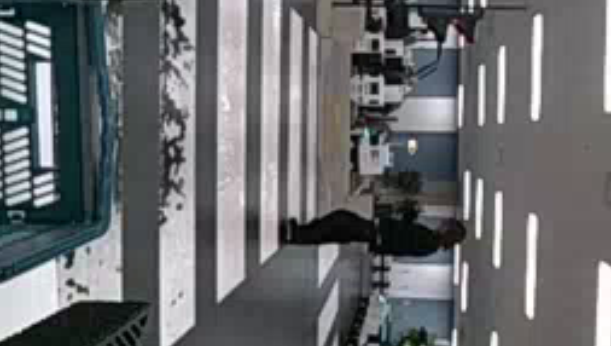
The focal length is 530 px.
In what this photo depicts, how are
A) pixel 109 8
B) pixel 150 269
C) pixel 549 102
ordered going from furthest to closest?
pixel 549 102
pixel 150 269
pixel 109 8

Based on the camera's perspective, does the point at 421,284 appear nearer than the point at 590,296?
No

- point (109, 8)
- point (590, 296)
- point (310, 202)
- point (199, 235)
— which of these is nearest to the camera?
point (109, 8)

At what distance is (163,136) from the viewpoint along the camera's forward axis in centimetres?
252.9

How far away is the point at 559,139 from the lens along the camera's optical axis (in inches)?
202.28

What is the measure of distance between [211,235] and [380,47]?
22.323ft

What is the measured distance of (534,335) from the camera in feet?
19.467

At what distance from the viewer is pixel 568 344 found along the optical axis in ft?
15.444

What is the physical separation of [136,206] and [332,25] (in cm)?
483.9

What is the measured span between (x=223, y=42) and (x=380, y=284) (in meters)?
12.063

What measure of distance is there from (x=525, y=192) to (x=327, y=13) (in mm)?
3392

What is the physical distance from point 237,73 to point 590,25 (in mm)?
3033

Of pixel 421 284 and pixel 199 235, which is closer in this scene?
pixel 199 235

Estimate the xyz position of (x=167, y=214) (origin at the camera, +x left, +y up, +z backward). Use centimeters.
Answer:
(66.1, -19.7, -261.7)

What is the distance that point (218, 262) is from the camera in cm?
332.9

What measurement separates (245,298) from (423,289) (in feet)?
36.441

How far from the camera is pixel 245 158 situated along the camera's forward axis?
3.752m

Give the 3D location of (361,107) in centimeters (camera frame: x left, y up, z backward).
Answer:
(-107.2, 124.8, -991.0)

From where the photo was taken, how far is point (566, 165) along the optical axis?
16.046ft

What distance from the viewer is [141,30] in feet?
7.523

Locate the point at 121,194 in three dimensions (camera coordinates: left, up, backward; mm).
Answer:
(742, -86, -2210)

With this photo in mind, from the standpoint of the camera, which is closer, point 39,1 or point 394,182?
point 39,1

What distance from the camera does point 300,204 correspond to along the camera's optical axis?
18.497 ft
